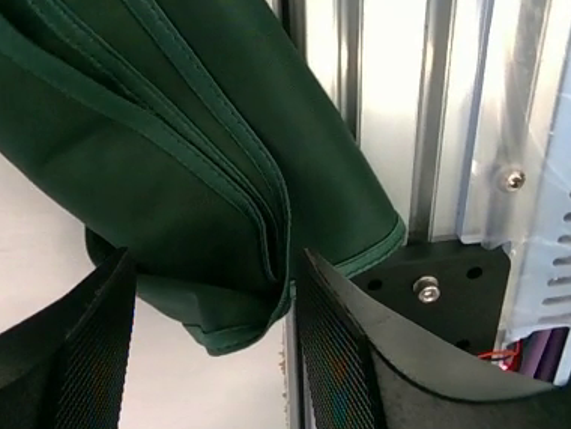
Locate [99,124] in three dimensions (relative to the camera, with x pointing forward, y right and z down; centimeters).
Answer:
(16.8, -5.5, -2.6)

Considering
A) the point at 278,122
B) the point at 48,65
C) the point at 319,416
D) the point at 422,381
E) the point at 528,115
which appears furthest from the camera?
the point at 528,115

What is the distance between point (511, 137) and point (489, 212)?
3.2 centimetres

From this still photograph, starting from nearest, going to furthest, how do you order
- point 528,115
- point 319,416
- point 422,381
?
point 422,381 → point 319,416 → point 528,115

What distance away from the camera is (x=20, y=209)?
8.05 inches

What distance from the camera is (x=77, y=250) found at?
0.715 ft

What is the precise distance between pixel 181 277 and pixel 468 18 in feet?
0.409

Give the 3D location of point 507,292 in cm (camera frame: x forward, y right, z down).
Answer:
(25.7, 9.2, 3.2)

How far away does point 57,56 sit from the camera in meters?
0.158

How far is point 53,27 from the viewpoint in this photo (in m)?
0.154

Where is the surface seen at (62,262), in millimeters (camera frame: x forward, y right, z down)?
(220, -86, 19)

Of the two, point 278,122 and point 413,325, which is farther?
point 278,122

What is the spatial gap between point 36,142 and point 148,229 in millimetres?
44

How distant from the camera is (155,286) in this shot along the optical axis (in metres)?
0.194

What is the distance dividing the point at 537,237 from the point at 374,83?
0.096 metres

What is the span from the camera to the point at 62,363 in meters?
0.080

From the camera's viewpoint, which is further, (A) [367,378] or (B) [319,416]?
(B) [319,416]

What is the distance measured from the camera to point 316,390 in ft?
0.415

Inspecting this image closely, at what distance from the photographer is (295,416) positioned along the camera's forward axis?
11.48 inches

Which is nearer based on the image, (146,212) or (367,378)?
(367,378)

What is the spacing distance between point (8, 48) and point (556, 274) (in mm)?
225

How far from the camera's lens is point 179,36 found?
164 millimetres

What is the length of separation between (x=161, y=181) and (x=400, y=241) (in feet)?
0.313
